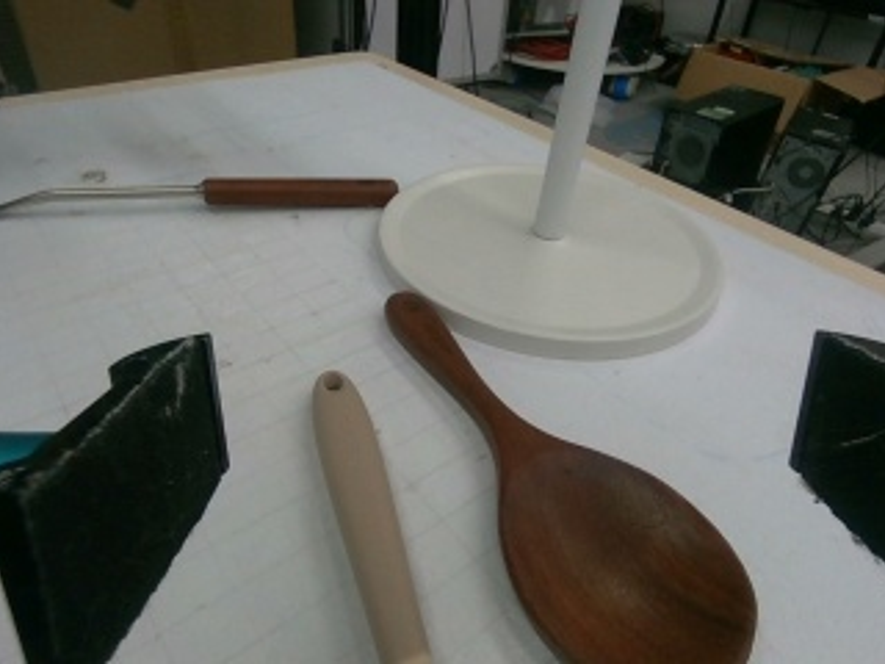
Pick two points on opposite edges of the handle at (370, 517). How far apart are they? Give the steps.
True size ≈ 1.8 cm
Opposite edges: (342, 526), (392, 512)
Size in pixels = √((392 - 342)² + (526 - 512)²) = 52 px
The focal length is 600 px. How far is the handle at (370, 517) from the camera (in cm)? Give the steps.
Distance from the camera = focal length · true size / size in pixels = 600 · 1.8 / 52 = 20.8 cm
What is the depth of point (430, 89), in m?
0.62
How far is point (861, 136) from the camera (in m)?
2.36
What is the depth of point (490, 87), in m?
2.70
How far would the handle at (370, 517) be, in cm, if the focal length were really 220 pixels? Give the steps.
Distance from the camera = focal length · true size / size in pixels = 220 · 1.8 / 52 = 7.6 cm
